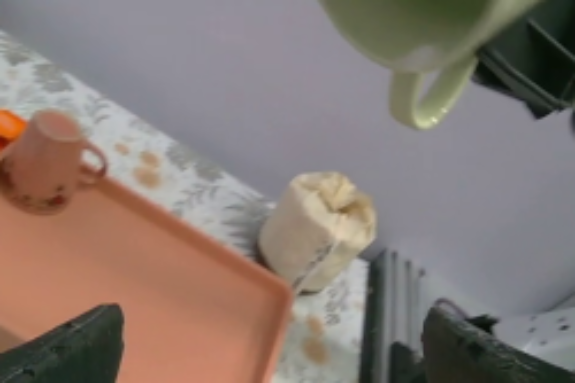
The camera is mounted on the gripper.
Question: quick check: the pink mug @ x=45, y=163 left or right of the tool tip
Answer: left

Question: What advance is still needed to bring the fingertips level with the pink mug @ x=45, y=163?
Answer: 28.8cm

